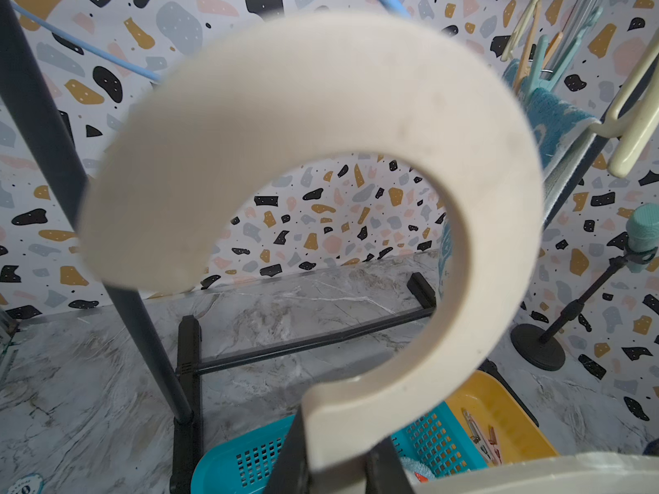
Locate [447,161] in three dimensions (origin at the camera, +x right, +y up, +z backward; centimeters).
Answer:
(1.9, 1.3, -4.4)

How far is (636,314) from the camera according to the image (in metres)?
0.553

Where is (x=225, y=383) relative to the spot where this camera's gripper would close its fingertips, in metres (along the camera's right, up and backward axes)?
(-0.190, -0.181, -0.409)

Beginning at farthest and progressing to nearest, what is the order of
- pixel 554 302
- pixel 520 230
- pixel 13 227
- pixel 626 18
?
1. pixel 554 302
2. pixel 626 18
3. pixel 13 227
4. pixel 520 230

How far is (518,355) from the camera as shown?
0.615m

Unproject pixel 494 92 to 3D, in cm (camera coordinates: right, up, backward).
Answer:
(2.4, 2.1, -4.1)

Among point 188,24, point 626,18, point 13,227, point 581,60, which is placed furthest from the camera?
point 581,60

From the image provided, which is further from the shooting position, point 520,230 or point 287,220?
point 287,220

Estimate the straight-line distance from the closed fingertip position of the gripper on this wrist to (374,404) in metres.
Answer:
0.037

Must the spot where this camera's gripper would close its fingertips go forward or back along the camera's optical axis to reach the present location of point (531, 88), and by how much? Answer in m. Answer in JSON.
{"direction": "forward", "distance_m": 0.175}

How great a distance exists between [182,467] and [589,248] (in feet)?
2.797

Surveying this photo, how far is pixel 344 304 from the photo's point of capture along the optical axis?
2.234ft

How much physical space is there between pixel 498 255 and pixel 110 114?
1.743 feet

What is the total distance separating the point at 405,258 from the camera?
841 mm

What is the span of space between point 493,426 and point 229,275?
0.609 meters

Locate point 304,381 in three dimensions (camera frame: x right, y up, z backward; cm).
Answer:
(-4.7, -24.4, -52.6)

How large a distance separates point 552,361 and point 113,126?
3.004 ft

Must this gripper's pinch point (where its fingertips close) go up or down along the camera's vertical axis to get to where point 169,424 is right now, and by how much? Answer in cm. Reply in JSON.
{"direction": "down", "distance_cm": 21.5}

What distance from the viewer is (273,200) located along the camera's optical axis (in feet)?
1.951

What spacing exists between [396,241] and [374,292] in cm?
18.6

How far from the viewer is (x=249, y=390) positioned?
1.636ft

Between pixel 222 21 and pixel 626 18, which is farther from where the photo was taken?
pixel 626 18

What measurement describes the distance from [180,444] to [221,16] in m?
0.578

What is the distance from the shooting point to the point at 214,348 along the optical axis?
1.820 ft

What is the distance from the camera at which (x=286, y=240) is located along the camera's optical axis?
0.666m

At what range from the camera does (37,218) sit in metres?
0.439
